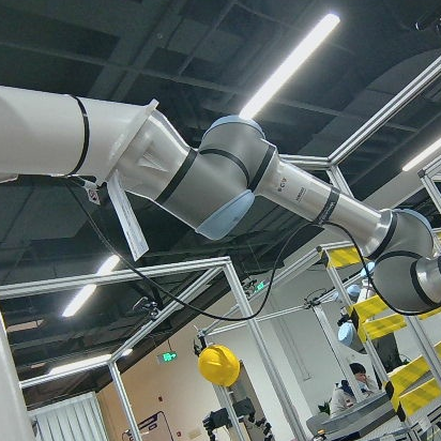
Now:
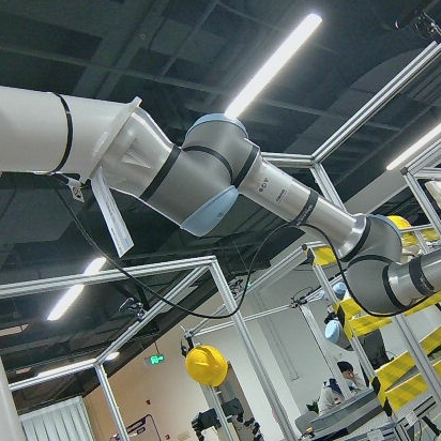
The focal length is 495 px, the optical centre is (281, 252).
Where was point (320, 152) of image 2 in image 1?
[337, 154]
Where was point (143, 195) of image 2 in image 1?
[159, 198]
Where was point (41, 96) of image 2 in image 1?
[58, 99]
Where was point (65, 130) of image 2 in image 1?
[82, 132]
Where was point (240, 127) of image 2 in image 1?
[256, 128]
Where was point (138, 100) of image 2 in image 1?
[155, 102]
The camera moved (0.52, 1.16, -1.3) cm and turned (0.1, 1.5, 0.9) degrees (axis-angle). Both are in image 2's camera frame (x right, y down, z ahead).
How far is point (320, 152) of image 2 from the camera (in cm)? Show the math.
Match in image 1: (337, 154)
Lens distortion: small
Without the rotation = (337, 154) rotated by (-0.1, -1.5, -0.9) degrees = (322, 154)
Shift in x = 322 − 320 = 2 px, too small to triangulate
Estimated depth ≈ 157.5 cm
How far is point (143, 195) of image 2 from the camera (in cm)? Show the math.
Match in image 1: (159, 198)
Lens distortion: small
Without the rotation = (159, 198) rotated by (-0.1, -1.5, -0.9) degrees = (144, 201)
Shift in y = 201 − 195 = 6 px, too small to triangulate
Estimated depth ≈ 84.0 cm
